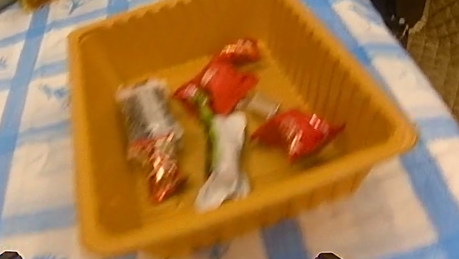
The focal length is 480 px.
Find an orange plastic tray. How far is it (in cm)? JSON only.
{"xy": [167, 40], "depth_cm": 47.9}
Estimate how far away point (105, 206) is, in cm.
31.5
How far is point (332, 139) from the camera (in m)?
0.350
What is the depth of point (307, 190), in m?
0.270
